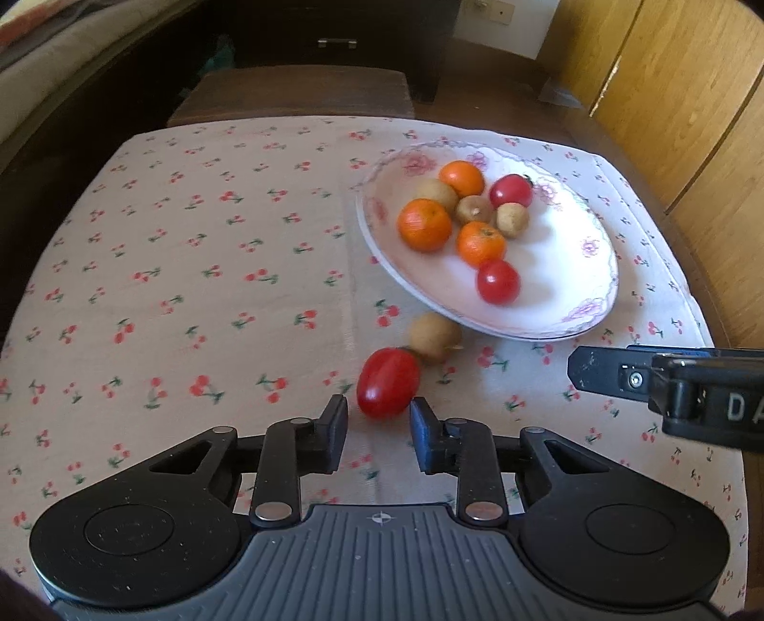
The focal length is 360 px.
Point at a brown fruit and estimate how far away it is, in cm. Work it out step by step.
Pixel: (435, 337)
Edges: (410, 326), (454, 349)
Size in pixels = √((454 - 410)² + (349 - 326)²) = 50 px
Real size ≈ 2.6 cm
Distance = focal length · real size / size in pixels = 360 · 2.6 / 50 = 18.7 cm
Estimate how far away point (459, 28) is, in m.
0.909
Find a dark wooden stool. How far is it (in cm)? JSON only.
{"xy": [291, 93], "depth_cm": 34.1}
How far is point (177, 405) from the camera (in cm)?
16.2
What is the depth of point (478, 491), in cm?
6.7
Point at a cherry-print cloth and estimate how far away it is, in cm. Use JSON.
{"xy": [201, 287], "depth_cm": 20.0}
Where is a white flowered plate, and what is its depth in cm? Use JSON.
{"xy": [568, 268], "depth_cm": 23.5}
